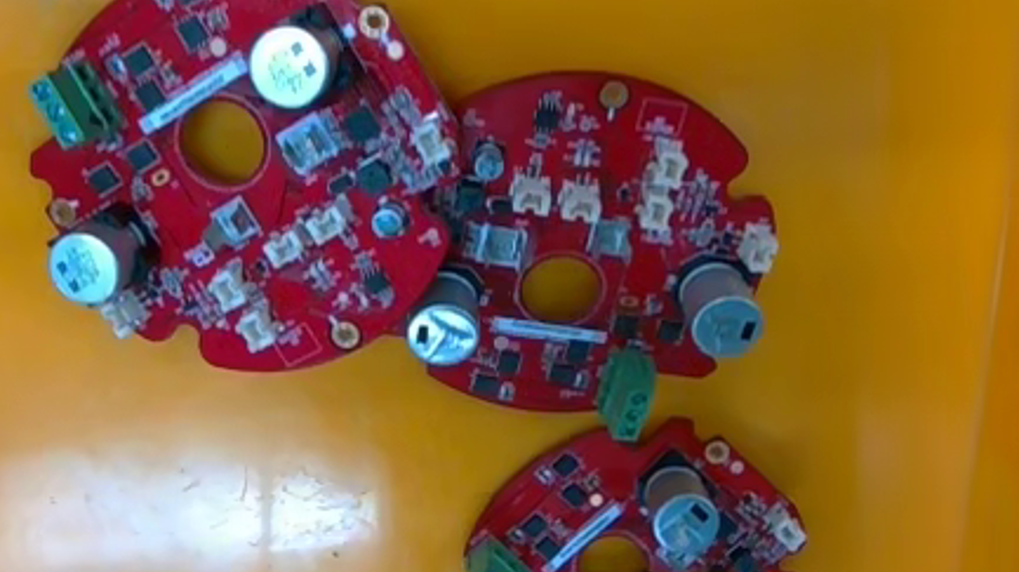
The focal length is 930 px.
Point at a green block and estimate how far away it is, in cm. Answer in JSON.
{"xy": [627, 389], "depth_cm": 21.8}
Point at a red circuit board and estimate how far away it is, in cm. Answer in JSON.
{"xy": [184, 38], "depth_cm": 19.3}
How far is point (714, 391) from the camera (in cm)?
23.9
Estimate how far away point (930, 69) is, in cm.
21.5
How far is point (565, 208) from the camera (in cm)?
20.2
